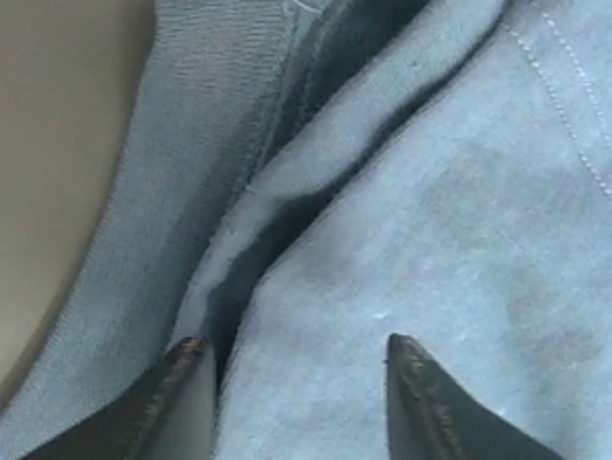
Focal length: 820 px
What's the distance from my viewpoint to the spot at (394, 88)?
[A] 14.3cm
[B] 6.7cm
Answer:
A
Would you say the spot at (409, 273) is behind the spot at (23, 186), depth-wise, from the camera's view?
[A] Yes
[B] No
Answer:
A
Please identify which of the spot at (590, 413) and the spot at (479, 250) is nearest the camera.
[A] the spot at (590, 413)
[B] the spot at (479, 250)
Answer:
B
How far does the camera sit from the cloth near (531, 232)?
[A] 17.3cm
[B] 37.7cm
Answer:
A
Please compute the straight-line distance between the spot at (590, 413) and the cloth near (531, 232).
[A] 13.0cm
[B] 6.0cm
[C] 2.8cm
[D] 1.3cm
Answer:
B
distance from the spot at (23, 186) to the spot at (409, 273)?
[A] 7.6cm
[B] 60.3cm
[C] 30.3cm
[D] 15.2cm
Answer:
A
